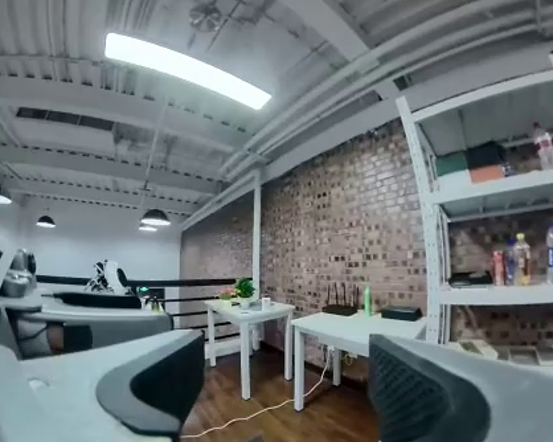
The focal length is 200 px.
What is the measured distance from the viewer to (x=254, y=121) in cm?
250.9

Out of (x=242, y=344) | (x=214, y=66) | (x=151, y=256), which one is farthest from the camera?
(x=151, y=256)

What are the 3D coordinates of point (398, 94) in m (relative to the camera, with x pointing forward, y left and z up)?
(1.485, -1.097, 1.171)

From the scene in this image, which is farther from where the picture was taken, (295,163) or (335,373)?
(295,163)

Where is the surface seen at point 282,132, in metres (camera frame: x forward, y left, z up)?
(2.150, -0.061, 0.986)

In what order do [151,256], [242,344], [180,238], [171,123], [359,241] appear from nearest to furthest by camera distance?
[242,344] < [359,241] < [171,123] < [151,256] < [180,238]

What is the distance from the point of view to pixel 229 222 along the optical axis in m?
3.721

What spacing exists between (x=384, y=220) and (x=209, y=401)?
6.780ft

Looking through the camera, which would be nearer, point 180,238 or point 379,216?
point 379,216

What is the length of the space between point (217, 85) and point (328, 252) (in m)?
1.693

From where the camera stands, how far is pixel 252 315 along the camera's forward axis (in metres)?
1.504

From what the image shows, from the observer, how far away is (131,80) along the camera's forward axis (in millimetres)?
1598

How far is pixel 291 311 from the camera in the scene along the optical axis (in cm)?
177.7

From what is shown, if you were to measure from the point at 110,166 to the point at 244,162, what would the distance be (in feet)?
8.219

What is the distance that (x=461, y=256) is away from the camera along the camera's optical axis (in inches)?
39.48

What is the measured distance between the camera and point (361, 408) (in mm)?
1090

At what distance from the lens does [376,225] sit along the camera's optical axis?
5.082 feet

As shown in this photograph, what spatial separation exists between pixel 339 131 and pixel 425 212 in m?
1.544

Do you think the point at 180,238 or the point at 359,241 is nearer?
the point at 359,241

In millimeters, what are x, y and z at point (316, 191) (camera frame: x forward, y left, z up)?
(2128, -435, 325)

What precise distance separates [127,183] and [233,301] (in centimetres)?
402.7

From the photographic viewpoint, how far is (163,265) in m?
5.806

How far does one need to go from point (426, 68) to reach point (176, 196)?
5.497 metres
